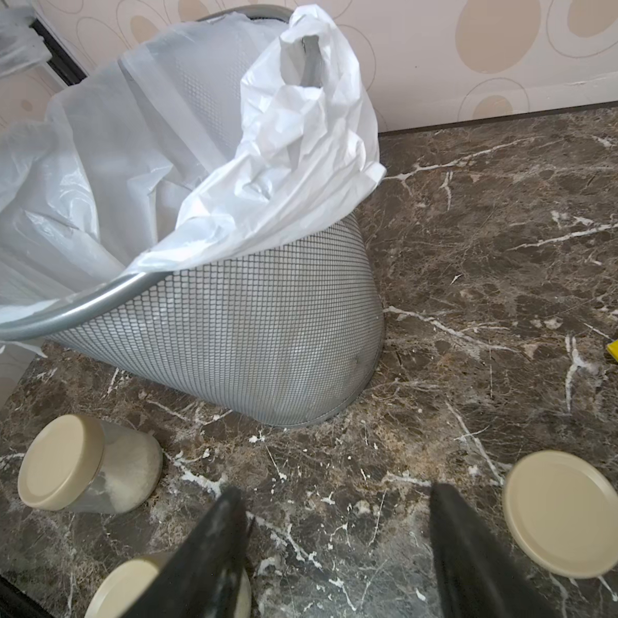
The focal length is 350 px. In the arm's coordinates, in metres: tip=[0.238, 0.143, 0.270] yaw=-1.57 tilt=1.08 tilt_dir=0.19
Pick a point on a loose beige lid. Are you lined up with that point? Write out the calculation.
Loose beige lid: at (564, 514)
Going straight down, the gripper lands at: (439, 538)
Gap right in the picture ≈ 0.099 m
Gap up in the picture ≈ 0.015 m
Picture right, in the arm's axes = (cos(yaw), sin(yaw)) = (cos(-1.57), sin(-1.57)) = (0.001, -1.000)
Picture up, in the arm's axes = (-sin(yaw), cos(yaw)) = (1.000, 0.001)
Move = gap right × picture right + gap up × picture up = 0.099 × (0.001, -1.000) + 0.015 × (1.000, 0.001) = (0.015, -0.099) m
Target = tip + move = (0.238, 0.143) + (0.015, -0.099) = (0.253, 0.044) m
Distance to move = √(0.015² + (-0.099)²) = 0.100 m
Lined up (within 0.02 m)? 0.100 ≥ 0.02, so no
